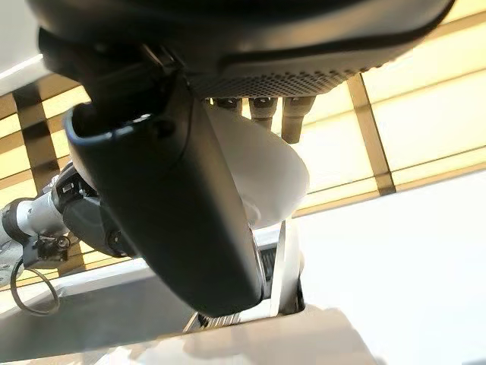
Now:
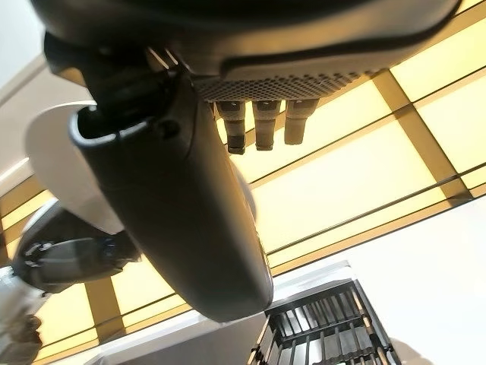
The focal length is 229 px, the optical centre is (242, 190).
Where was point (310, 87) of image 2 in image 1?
on the gripper
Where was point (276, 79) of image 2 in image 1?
on the gripper
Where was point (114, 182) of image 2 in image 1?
on the gripper
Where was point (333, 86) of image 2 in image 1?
on the gripper
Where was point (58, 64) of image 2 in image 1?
on the gripper
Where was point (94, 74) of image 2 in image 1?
on the gripper
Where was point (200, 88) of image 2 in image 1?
on the gripper
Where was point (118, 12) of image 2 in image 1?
on the gripper
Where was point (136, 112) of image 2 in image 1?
on the gripper
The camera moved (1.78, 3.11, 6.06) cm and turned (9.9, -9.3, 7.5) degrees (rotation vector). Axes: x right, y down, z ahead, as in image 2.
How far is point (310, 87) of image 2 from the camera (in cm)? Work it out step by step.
In image 1: it moves with the camera, so can't triangulate
Estimated depth ≈ 7.2 cm
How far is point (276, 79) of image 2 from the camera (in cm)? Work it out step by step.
In image 1: it moves with the camera, so can't triangulate
Estimated depth ≈ 6.4 cm
